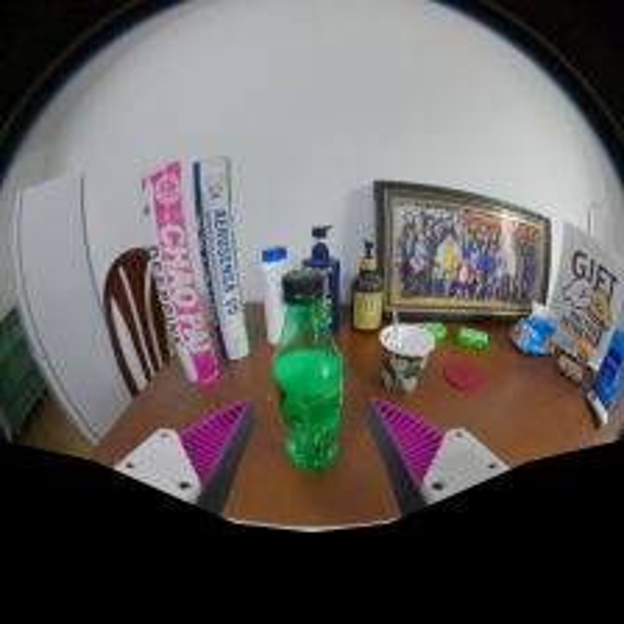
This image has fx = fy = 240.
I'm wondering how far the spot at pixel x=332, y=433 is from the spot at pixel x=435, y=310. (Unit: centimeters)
47.2
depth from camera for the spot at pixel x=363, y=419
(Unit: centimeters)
34.1
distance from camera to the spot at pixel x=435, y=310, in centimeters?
58.2
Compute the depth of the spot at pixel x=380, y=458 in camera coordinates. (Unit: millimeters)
275
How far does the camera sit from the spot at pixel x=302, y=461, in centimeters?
25.7
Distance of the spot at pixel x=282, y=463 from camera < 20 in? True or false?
True.
